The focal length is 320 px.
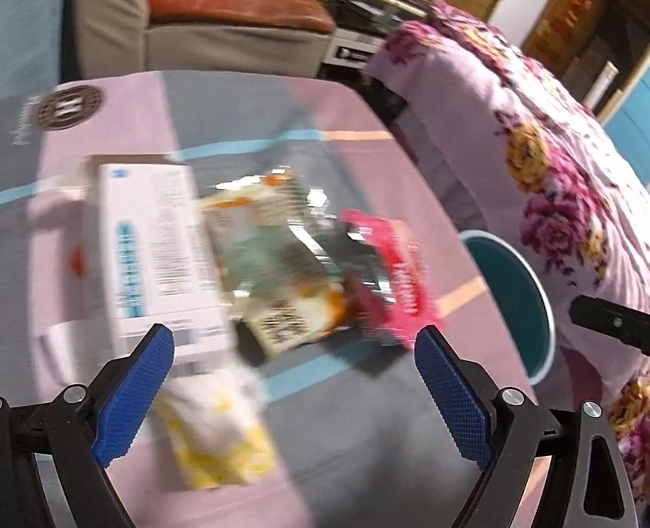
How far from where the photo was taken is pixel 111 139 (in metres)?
0.229

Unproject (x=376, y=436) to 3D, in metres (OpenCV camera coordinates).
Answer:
(0.036, 0.115, 0.192)

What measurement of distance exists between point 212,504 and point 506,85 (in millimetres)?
828

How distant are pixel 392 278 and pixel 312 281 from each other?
5.3cm

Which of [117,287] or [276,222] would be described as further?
[276,222]

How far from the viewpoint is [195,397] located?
0.142 meters

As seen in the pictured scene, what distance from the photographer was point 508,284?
1.547 ft

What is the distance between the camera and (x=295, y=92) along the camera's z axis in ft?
1.167

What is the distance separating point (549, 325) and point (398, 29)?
737 millimetres

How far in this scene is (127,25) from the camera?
610 millimetres

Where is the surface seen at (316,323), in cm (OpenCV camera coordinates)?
(-0.5, 3.6, 19.6)

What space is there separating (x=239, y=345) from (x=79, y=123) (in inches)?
10.32

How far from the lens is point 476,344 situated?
26.1 centimetres

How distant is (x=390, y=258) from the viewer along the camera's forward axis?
0.211 metres

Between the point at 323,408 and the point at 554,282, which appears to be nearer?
the point at 323,408

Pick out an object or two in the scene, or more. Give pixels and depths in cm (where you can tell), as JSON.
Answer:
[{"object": "clear crumpled wrapper", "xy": [270, 238]}, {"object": "beige armchair", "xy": [196, 6], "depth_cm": 67.2}, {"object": "cloth-covered table", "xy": [354, 454], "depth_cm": 18.1}, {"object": "pink snack packet", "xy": [399, 280], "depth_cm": 21.4}]

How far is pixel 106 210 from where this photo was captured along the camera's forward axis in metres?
0.147
